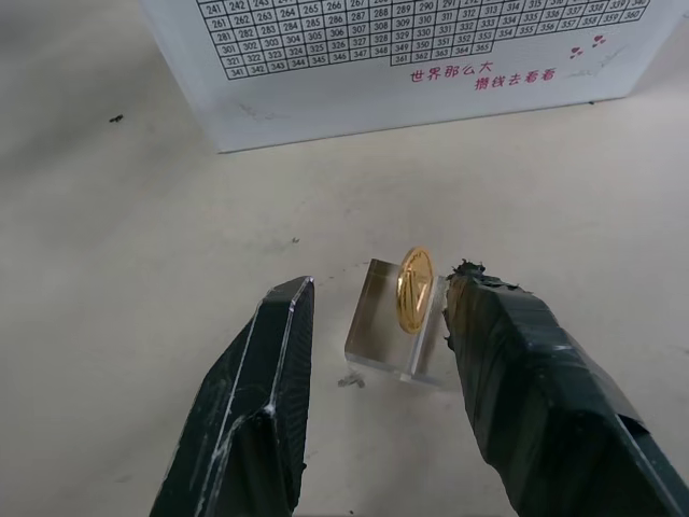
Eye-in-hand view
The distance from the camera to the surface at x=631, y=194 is 146 millimetres.
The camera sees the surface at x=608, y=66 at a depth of 146 millimetres.
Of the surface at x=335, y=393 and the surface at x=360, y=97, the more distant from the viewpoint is the surface at x=360, y=97.
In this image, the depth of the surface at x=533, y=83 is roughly 150 millimetres.
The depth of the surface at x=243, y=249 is 147 millimetres.
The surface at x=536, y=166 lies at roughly 155 millimetres from the camera.
